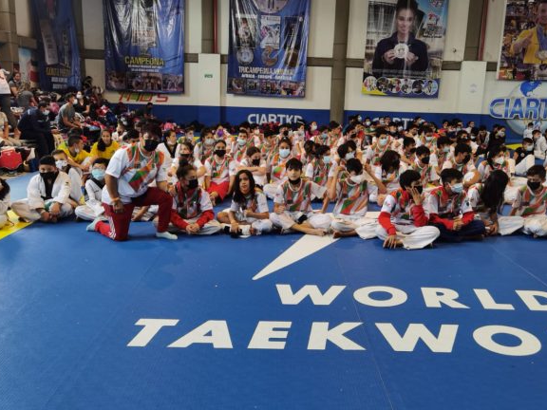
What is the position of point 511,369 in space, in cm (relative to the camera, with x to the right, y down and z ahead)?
(141, 98, 293)

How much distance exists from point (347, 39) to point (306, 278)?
14.4m

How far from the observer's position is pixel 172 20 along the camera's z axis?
657 inches

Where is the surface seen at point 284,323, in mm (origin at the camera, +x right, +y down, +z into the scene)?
(77, 828, 3495)

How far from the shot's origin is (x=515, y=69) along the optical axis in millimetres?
16908

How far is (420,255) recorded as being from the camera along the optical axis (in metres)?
5.11

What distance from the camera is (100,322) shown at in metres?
3.45

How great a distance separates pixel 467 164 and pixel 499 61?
11.1 m

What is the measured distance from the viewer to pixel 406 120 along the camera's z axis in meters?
17.7

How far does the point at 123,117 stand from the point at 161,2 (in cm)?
456

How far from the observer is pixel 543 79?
16949 millimetres

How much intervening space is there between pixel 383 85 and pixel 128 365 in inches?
629

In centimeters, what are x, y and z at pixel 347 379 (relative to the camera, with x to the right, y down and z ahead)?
(42, 99, 283)

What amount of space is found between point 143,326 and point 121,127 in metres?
8.23

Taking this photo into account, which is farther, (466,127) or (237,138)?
(466,127)

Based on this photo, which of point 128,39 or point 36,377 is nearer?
point 36,377

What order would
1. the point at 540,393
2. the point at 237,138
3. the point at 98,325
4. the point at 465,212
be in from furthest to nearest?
the point at 237,138 > the point at 465,212 > the point at 98,325 > the point at 540,393

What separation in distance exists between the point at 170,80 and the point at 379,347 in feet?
51.3

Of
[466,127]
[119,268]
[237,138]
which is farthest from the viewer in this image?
[466,127]

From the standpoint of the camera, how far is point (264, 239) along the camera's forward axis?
5.58 metres

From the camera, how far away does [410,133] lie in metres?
11.0

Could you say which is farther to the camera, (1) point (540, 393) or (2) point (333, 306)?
(2) point (333, 306)

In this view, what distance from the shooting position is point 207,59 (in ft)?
56.0
